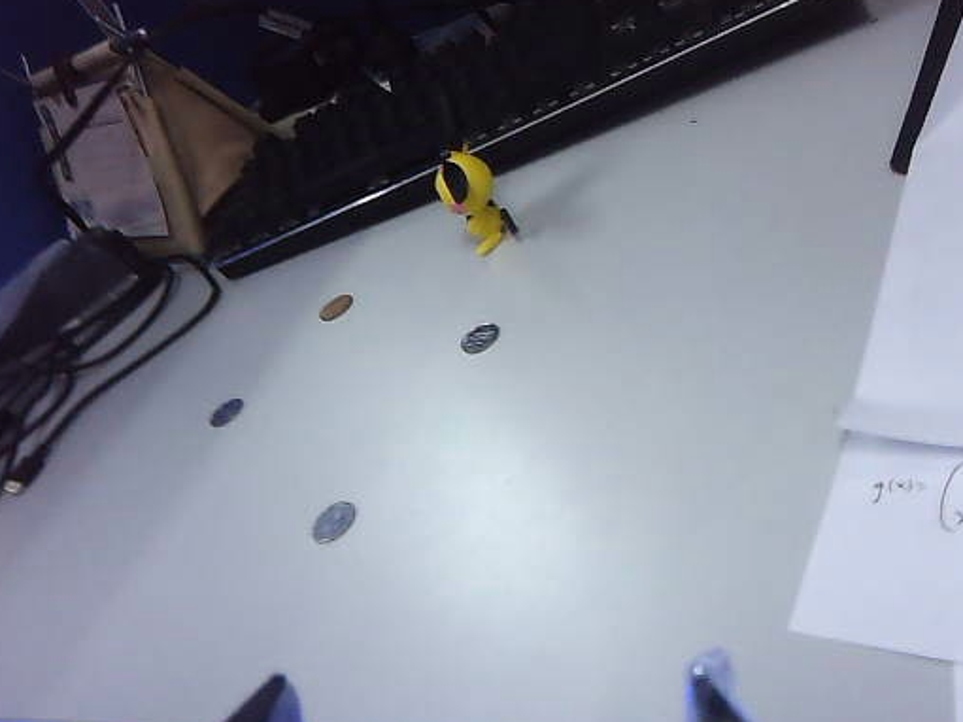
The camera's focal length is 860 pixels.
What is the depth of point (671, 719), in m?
0.219
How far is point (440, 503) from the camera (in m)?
0.319
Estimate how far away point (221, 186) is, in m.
0.625
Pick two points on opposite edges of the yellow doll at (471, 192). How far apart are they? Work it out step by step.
Physical size: about 5.3 cm
Opposite edges: (447, 156), (501, 238)
Apparent size = sqrt((501 - 447)^2 + (238 - 156)^2) = 98 px
